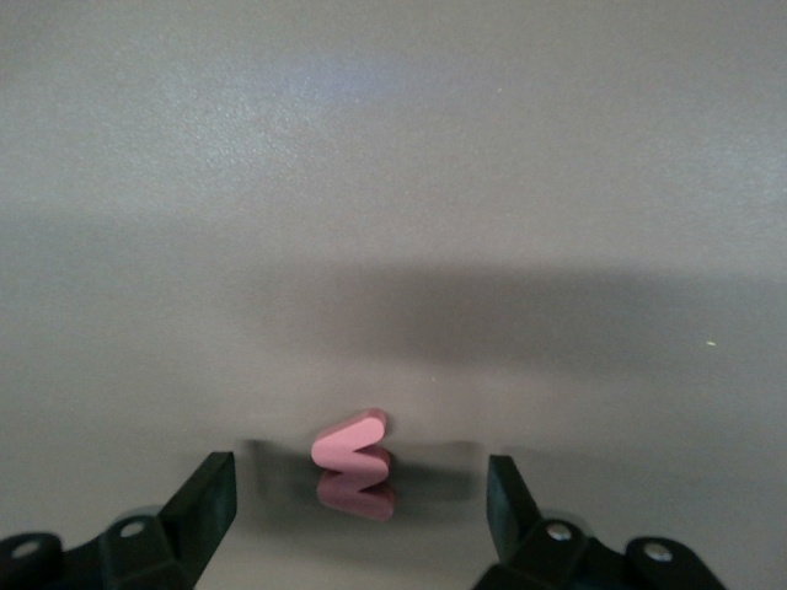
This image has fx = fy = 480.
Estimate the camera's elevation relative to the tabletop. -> 148 mm
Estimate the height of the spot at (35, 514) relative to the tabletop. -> 0 mm
